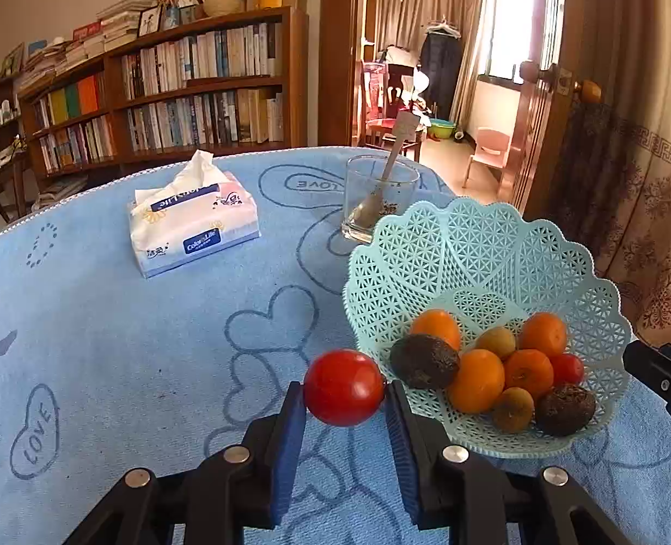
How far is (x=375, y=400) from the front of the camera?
10.8cm

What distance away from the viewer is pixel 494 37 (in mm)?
3036

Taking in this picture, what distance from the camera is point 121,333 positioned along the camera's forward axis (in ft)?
0.759

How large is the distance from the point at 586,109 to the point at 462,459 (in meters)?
1.047

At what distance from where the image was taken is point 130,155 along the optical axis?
1255 millimetres

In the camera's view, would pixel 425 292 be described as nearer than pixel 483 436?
No

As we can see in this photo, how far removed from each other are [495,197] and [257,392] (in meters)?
2.730

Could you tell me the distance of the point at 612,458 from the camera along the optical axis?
146mm

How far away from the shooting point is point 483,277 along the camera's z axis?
0.911 feet

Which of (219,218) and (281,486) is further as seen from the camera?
(219,218)

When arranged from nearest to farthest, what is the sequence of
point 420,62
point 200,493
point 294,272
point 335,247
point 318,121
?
1. point 200,493
2. point 294,272
3. point 335,247
4. point 318,121
5. point 420,62

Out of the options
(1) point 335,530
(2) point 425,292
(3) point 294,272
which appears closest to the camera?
(1) point 335,530

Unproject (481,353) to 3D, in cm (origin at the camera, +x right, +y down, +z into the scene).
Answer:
(9.2, 5.0, 19.3)

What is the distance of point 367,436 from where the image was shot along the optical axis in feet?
0.596

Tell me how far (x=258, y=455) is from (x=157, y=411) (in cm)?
15.3

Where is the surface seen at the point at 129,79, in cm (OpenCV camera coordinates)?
(-88.4, -86.0, 107.0)

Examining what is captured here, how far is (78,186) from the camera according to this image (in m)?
1.463

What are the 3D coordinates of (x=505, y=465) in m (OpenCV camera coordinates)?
(0.105, 0.117, 0.162)

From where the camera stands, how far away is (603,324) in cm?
19.4

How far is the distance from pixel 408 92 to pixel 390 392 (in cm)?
316.8

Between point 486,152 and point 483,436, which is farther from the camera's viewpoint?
point 486,152

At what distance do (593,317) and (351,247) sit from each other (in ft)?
0.755

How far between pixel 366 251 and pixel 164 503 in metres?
0.208
